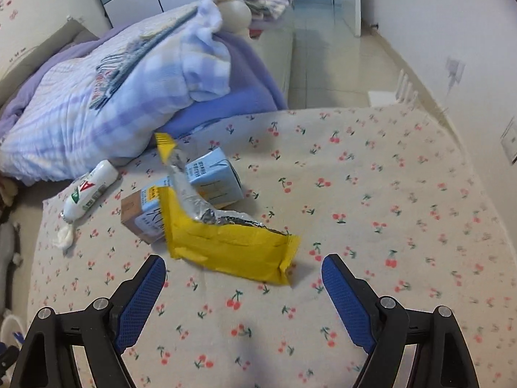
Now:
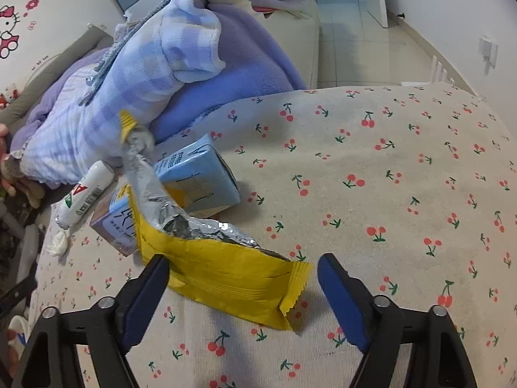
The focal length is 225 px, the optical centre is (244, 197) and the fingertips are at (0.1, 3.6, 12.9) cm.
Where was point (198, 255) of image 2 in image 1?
[227, 235]
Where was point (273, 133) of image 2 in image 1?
[263, 145]
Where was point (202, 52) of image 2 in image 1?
[216, 80]
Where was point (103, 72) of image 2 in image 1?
[117, 81]
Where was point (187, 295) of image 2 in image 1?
[208, 267]
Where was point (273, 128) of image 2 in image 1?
[262, 141]
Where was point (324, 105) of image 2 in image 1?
[302, 125]
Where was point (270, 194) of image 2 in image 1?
[263, 191]
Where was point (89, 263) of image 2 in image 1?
[102, 253]
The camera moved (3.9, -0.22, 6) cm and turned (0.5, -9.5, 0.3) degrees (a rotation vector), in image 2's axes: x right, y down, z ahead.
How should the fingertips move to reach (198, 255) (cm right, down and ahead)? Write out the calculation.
Match in image 1: (227, 235)
Lens distortion: small
Corrected for the turn = (227, 235) rotated by (-0.5, 9.5, -0.3) degrees = (265, 237)
Disparity in x = 265 - 198 = 67 px
Pixels from centre = 265 - 244 = 21 px
Depth = (focal length * move right - pixels from centre * move ahead) / disparity = (225 * 3.9 - 21 * 6) / 67 = (877.5 - 126) / 67 = 751.5 / 67 = 11.2 cm
Right of the camera ≈ -2.4 cm
Down from the camera ≈ 3.0 cm
Offset = (right, down, depth) - fingertips = (-2.4, 3.0, 11.2) - (0.1, 3.6, 12.9) = (-2.5, -0.6, -1.7) cm
Between the fingers? maybe
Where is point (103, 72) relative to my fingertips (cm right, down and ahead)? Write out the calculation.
Match in image 1: (117, 81)
Lens distortion: too large to triangulate
Depth by eye ≈ 19.1 cm
Right of the camera ≈ -16.4 cm
Down from the camera ≈ -14.5 cm
Offset = (right, down, depth) - fingertips = (-16.4, -14.5, 19.1) - (0.1, 3.6, 12.9) = (-16.5, -18.1, 6.2) cm
Between the fingers? no
